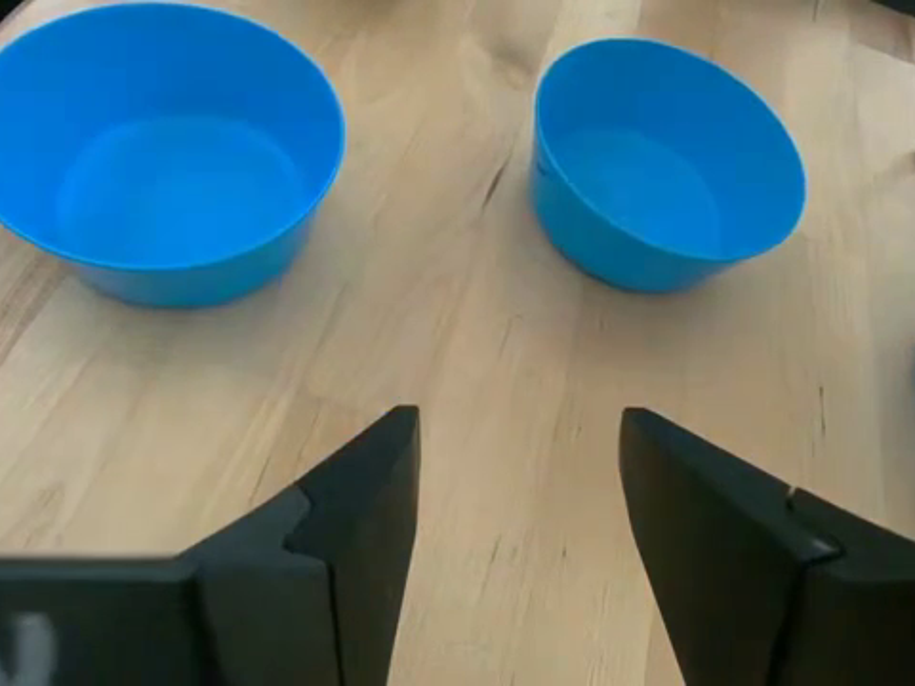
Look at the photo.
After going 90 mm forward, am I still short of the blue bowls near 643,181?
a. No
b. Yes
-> b
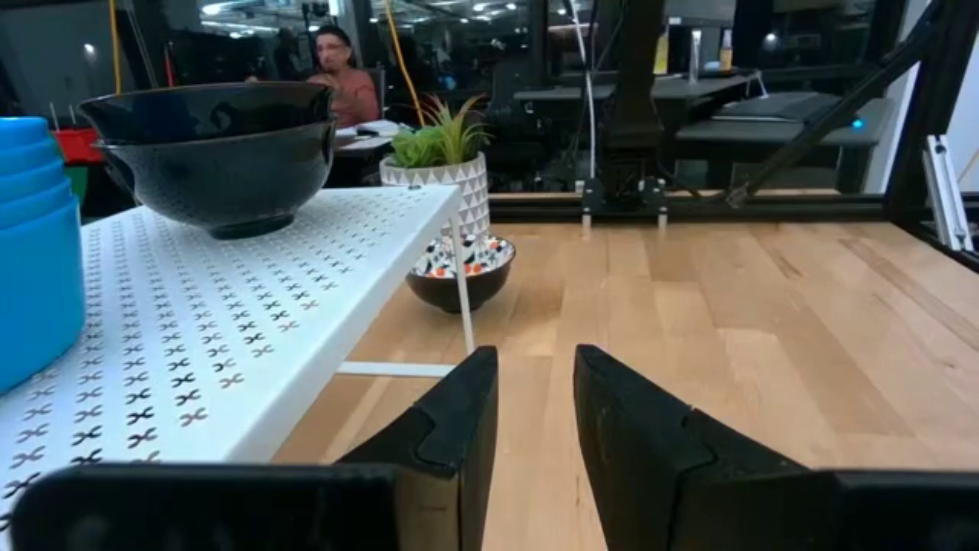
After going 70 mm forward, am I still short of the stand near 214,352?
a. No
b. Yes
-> a
